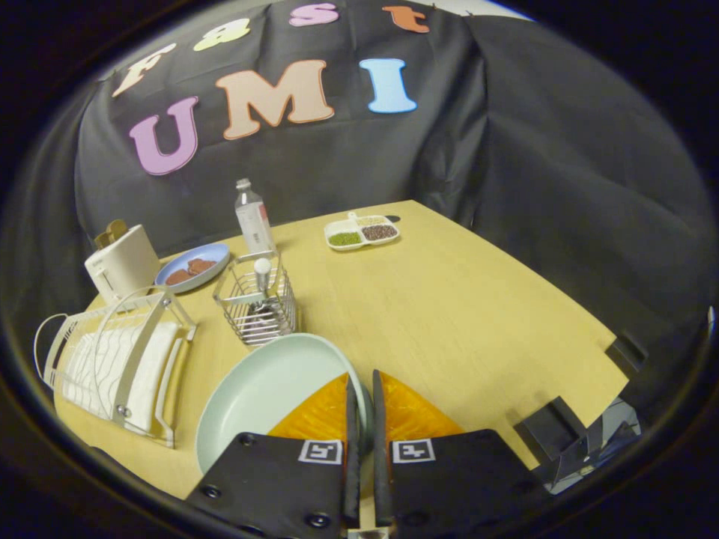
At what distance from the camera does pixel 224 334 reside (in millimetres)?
324

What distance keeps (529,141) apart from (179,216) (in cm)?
133.9

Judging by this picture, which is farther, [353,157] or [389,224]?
[353,157]

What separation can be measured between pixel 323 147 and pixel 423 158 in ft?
1.20

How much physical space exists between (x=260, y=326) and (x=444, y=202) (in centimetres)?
85.3

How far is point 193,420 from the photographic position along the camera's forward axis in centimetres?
18.9

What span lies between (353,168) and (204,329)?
2.362 ft

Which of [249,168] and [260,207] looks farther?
[249,168]

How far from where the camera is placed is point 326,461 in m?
0.05

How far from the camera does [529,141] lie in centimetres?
62.4

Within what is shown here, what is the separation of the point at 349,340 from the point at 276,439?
23.5 centimetres

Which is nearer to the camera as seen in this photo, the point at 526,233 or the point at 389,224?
the point at 389,224

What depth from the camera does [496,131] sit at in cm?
73.0

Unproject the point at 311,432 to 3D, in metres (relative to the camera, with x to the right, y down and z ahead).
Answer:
(-0.020, 0.074, 0.076)

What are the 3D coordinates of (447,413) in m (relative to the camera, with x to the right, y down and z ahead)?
(0.085, 0.159, 0.188)

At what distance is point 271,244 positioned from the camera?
53.7 centimetres

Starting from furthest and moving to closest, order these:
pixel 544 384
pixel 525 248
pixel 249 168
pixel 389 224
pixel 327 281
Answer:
pixel 525 248, pixel 249 168, pixel 389 224, pixel 327 281, pixel 544 384

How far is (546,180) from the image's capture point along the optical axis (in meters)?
0.64

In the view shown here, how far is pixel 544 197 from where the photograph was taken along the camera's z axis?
671 mm

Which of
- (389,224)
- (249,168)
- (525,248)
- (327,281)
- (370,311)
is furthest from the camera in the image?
(525,248)

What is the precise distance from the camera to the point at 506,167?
2.504ft

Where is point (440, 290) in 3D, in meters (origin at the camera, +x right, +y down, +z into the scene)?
(0.124, 0.036, 0.365)

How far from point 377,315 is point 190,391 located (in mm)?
294
